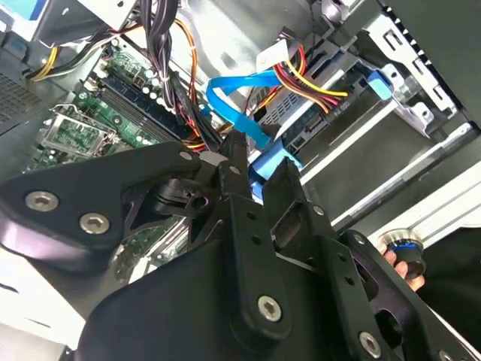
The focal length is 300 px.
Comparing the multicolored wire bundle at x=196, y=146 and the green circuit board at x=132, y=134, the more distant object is the green circuit board.
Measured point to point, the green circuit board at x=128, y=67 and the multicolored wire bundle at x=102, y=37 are 1.4 inches apart.
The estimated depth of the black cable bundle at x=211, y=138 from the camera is 11.1 inches.
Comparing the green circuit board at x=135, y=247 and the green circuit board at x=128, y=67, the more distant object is the green circuit board at x=135, y=247.
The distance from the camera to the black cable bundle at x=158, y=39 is 9.1 inches.
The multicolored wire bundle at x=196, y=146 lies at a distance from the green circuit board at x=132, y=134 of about 4.3 inches.
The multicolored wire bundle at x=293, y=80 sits 7.4 inches from the camera.
